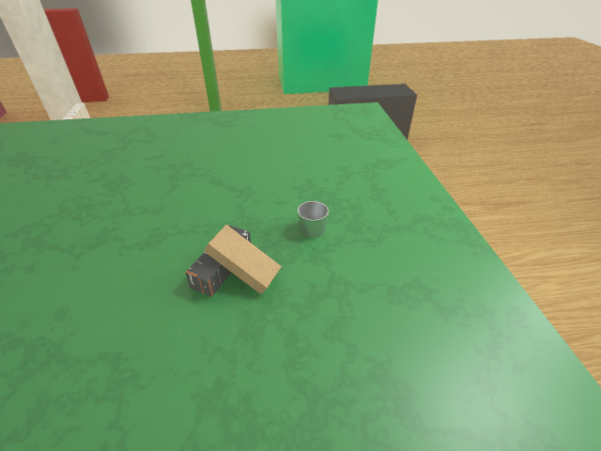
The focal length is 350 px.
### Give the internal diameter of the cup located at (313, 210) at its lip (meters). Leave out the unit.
0.04

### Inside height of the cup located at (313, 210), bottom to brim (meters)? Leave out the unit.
0.03

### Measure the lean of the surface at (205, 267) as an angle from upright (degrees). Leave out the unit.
90

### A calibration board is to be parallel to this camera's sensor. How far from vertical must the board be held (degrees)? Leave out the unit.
41

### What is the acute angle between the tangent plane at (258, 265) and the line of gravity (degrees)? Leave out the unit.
60

